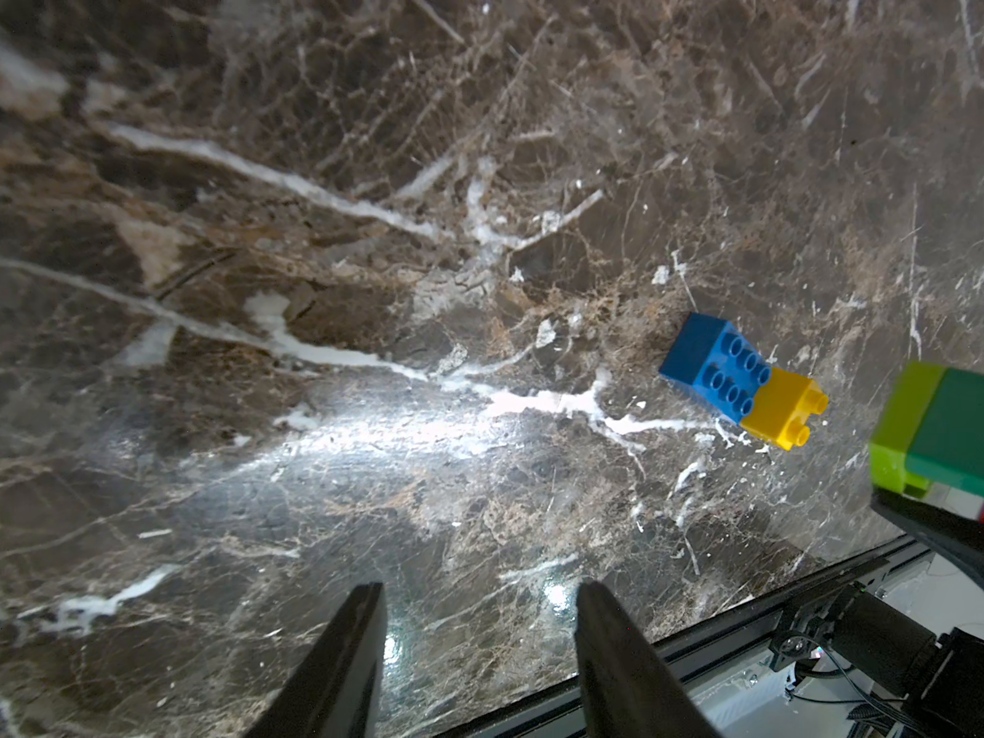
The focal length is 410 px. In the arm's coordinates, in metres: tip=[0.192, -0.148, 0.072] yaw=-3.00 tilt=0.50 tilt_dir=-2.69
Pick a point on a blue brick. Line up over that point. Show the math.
Blue brick: pixel (711, 361)
Spot straight below the gripper: (397, 465)
Error right in the picture: about 0.142 m
Error up in the picture: about 0.021 m
Picture right, in the arm's axes = (cos(yaw), sin(yaw)) = (cos(-3.00), sin(-3.00)) = (-0.990, -0.141)
Picture up, in the arm's axes = (-sin(yaw), cos(yaw)) = (0.141, -0.990)
Move = error right * picture right + error up * picture up = 0.142 * (-0.990, -0.141) + 0.021 * (0.141, -0.990) = (-0.138, -0.041) m
New position = tip + move = (0.192, -0.148) + (-0.138, -0.041) = (0.054, -0.189) m
Length of the move = sqrt((-0.138)^2 + (-0.041)^2) = 0.144 m
Lined up to begin with (within 0.02 m)? 0.144 >= 0.02, so no
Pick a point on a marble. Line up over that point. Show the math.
Marble: pixel (341, 256)
Spot straight below the gripper: (397, 465)
Error right in the picture: about -0.012 m
Error up in the picture: about 0.069 m
Picture right, in the arm's axes = (cos(yaw), sin(yaw)) = (cos(-3.00), sin(-3.00)) = (-0.990, -0.141)
Picture up, in the arm's axes = (-sin(yaw), cos(yaw)) = (0.141, -0.990)
Move = error right * picture right + error up * picture up = -0.012 * (-0.990, -0.141) + 0.069 * (0.141, -0.990) = (0.022, -0.067) m
New position = tip + move = (0.192, -0.148) + (0.022, -0.067) = (0.214, -0.215) m
Length of the move = sqrt(0.022^2 + (-0.067)^2) = 0.071 m
Lined up to begin with (within 0.02 m)? 0.071 >= 0.02, so no
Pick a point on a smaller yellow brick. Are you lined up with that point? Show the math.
Smaller yellow brick: pixel (784, 408)
Spot straight below the gripper: (397, 465)
Error right in the picture: about 0.180 m
Error up in the picture: about -0.002 m
Picture right, in the arm's axes = (cos(yaw), sin(yaw)) = (cos(-3.00), sin(-3.00)) = (-0.990, -0.141)
Picture up, in the arm's axes = (-sin(yaw), cos(yaw)) = (0.141, -0.990)
Move = error right * picture right + error up * picture up = 0.180 * (-0.990, -0.141) + (-0.002) * (0.141, -0.990) = (-0.178, -0.023) m
New position = tip + move = (0.192, -0.148) + (-0.178, -0.023) = (0.014, -0.171) m
Length of the move = sqrt((-0.178)^2 + (-0.023)^2) = 0.179 m
Lined up (within 0.02 m)? 0.179 >= 0.02, so no
